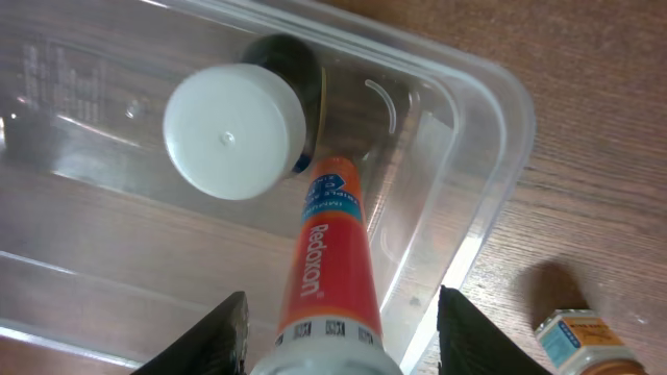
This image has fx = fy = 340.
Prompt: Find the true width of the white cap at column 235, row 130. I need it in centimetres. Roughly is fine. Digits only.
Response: 3

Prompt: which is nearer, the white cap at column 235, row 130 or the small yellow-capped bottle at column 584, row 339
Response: white cap

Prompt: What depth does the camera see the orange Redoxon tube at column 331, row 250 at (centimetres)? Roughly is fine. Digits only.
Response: 10

